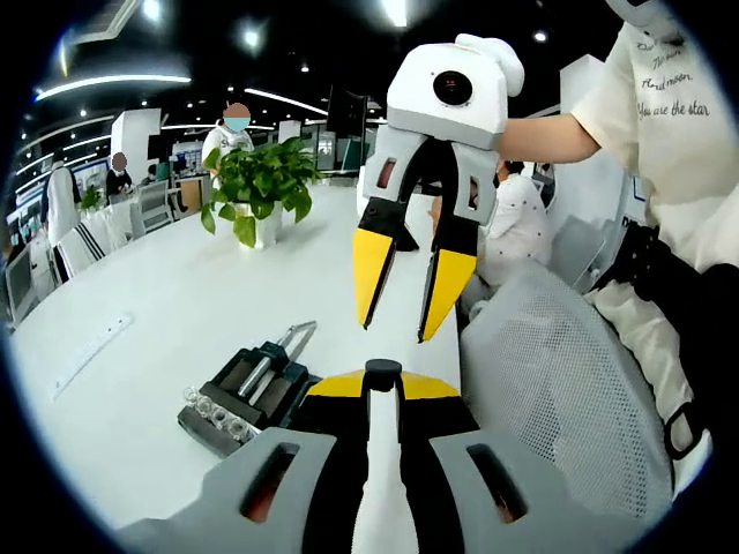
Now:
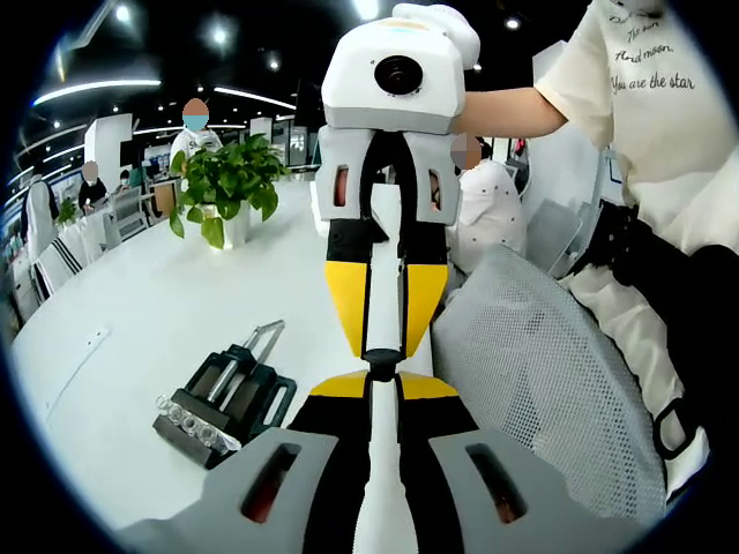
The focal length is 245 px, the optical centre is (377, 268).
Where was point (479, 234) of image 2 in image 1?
[506, 248]
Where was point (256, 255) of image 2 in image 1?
[288, 256]
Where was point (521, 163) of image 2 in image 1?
[547, 178]
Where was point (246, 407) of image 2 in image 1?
[277, 404]
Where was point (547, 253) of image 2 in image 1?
[571, 268]
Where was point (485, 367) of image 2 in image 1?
[511, 376]
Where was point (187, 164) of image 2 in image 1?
[221, 162]
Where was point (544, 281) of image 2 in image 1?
[569, 294]
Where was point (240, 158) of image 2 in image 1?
[276, 160]
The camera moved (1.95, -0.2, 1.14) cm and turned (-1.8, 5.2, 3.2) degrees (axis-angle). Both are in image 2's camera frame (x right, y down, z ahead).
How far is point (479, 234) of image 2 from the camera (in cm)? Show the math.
In image 1: (506, 248)
Lens distortion: too large to triangulate
Depth by eye ≈ 77.1 cm
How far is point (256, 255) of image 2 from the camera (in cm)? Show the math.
In image 1: (288, 256)
Lens distortion: too large to triangulate
Depth by eye ≈ 56.1 cm
